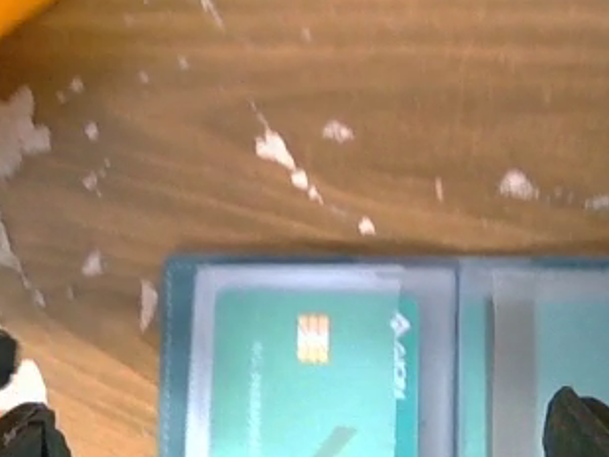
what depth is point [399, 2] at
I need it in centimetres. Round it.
20 centimetres
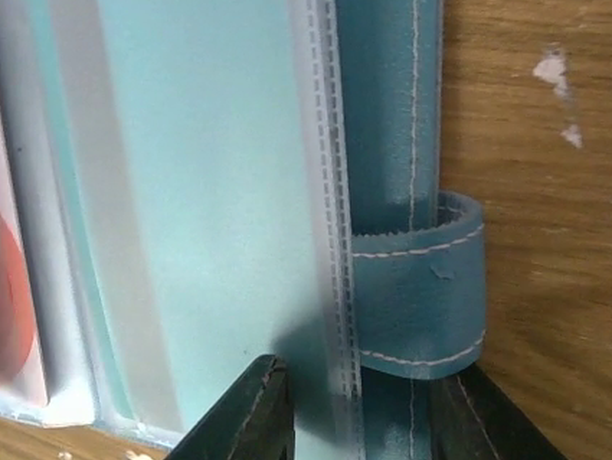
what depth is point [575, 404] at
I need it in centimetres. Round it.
9 centimetres
